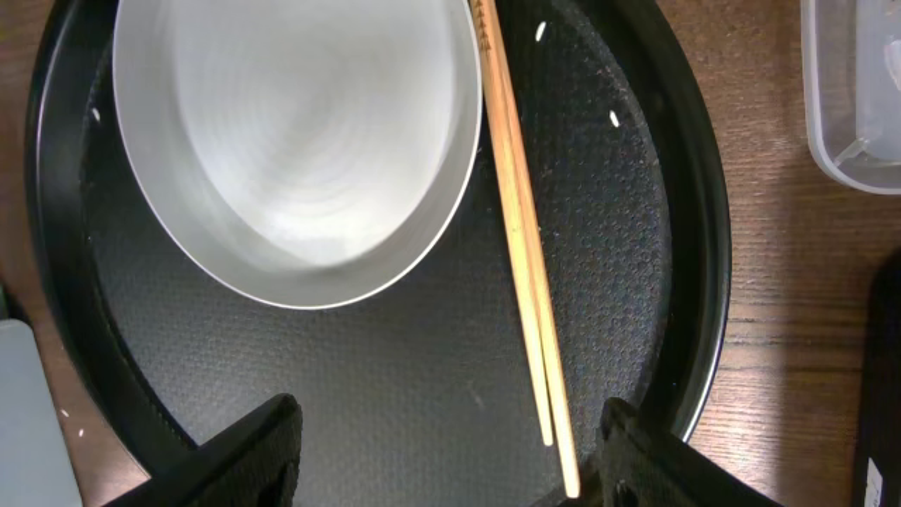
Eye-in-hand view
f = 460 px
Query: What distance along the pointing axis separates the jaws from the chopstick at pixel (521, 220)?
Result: approx. 10.1 cm
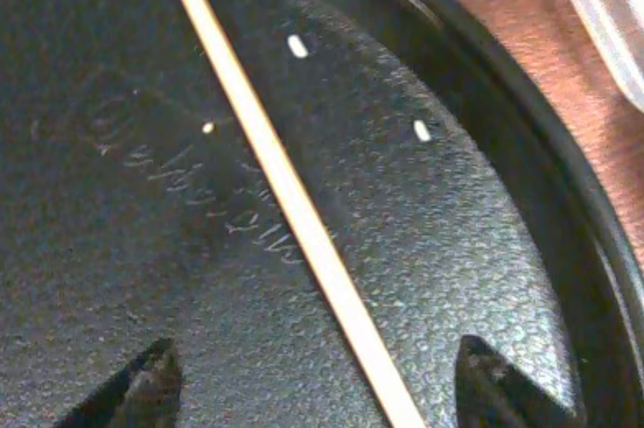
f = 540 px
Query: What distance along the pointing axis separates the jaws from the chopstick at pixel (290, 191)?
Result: approx. 6.2 cm
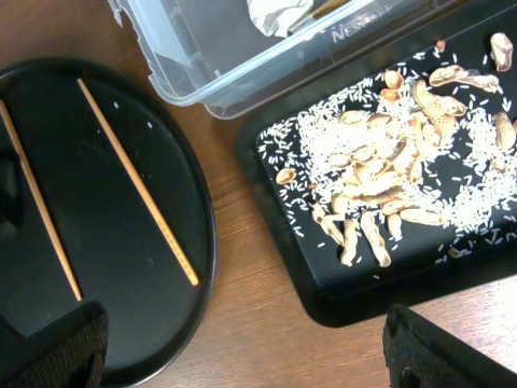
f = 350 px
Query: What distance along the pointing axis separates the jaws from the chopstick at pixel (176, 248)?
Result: approx. 22.2 cm
